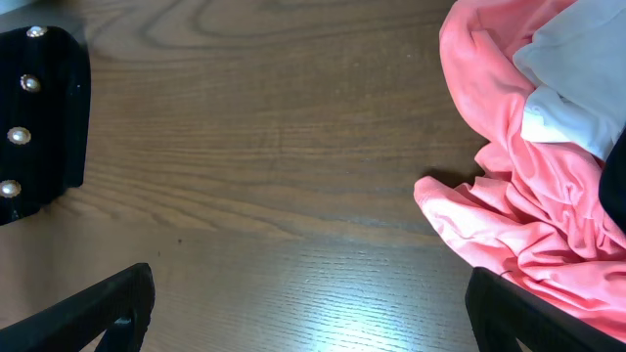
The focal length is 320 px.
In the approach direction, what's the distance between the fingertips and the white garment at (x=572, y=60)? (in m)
0.135 metres.
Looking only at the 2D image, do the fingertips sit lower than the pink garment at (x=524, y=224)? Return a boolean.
True.
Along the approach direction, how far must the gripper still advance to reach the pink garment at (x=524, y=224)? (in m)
0.112 metres.
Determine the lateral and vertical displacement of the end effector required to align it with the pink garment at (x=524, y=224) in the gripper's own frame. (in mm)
Right by 147 millimetres; down by 50 millimetres.
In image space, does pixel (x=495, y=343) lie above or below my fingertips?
Below.
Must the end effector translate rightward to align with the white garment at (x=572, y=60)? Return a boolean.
True
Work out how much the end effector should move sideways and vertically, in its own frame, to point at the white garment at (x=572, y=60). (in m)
Right by 0.161 metres; up by 0.055 metres.
